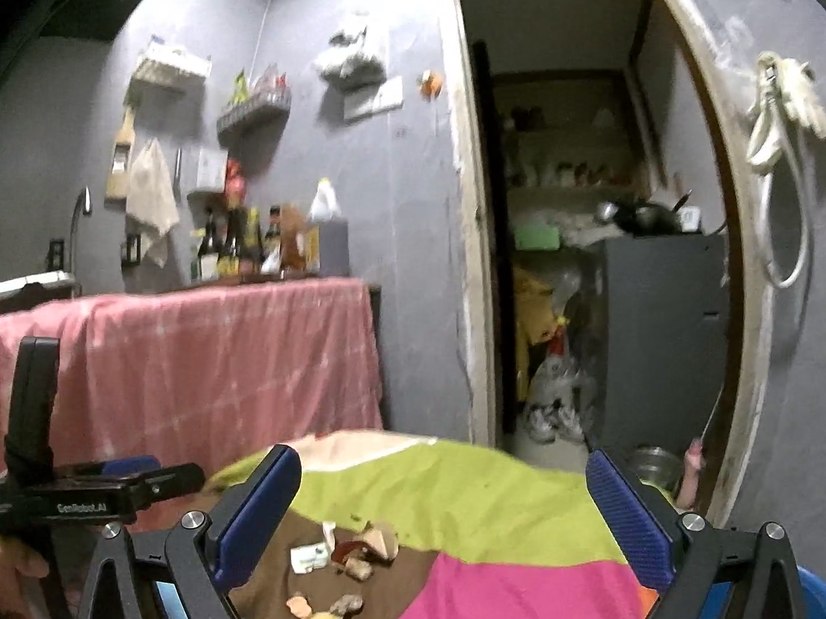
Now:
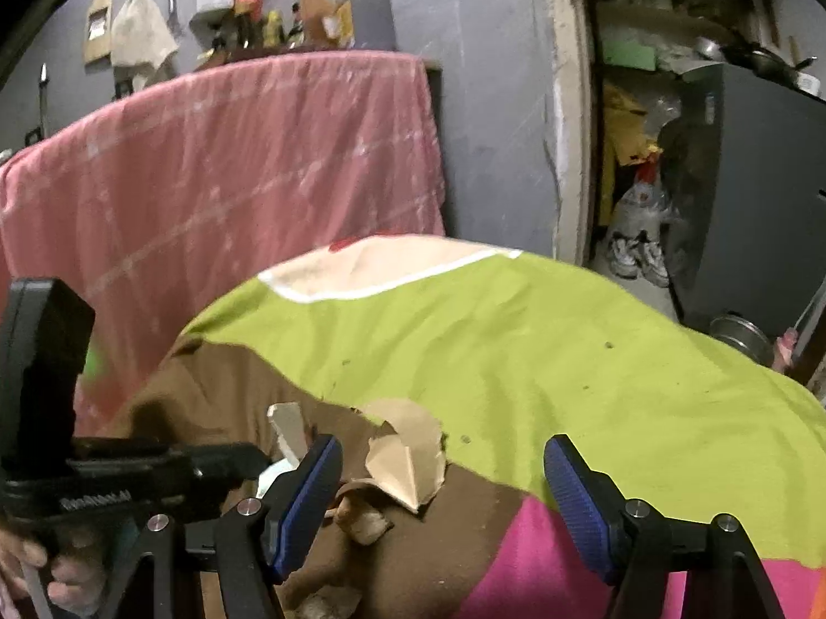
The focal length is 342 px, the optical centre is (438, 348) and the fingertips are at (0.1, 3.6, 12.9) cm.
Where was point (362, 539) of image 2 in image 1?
[360, 577]
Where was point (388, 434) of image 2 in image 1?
[369, 528]
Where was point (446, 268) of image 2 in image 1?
[389, 452]
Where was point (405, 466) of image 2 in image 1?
[380, 541]
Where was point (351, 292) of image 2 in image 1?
[332, 466]
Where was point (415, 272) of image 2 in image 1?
[370, 454]
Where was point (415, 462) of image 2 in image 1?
[384, 540]
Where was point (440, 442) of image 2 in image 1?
[394, 535]
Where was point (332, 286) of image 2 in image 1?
[319, 462]
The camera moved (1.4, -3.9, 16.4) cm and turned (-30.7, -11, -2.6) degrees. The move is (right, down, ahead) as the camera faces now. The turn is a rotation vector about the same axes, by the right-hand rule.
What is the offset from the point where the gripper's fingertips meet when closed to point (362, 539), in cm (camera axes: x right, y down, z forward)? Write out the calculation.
Match in image 1: (360, 577)
Lens distortion: too large to triangulate
Depth by eye ≈ 12.2 cm
Right of the camera ≈ -3.1 cm
Down from the camera ≈ 7.8 cm
From the fingertips = (right, down, depth) - fingertips = (-3.1, 7.8, 12.2) - (0.1, 3.6, 12.9) = (-3.2, 4.2, -0.7) cm
Is that point where the fingertips would close? no
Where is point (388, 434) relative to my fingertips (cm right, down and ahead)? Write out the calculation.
Match in image 1: (369, 528)
Lens distortion: too large to triangulate
Depth by eye ≈ 13.8 cm
Right of the camera ≈ -2.1 cm
Down from the camera ≈ 3.6 cm
From the fingertips = (right, down, depth) - fingertips = (-2.1, 3.6, 13.8) - (0.1, 3.6, 12.9) = (-2.2, 0.0, 0.9) cm
Is that point where the fingertips would close? maybe
